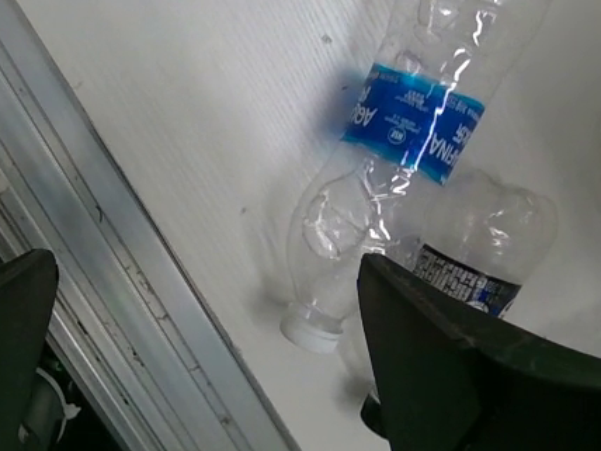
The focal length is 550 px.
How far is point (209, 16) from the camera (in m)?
0.292
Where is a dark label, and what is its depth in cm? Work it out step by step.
Position in the image: (489, 294)
Opposite edges: (417, 262), (511, 303)
Apparent span = √((511 - 417)² + (303 - 262)²) = 103 px
Physical span ≈ 5.0 cm
Distance = focal length · physical span / apparent span = 550 · 5.0 / 103 = 26.7 cm
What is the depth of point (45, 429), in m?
0.279
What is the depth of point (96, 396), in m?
0.329
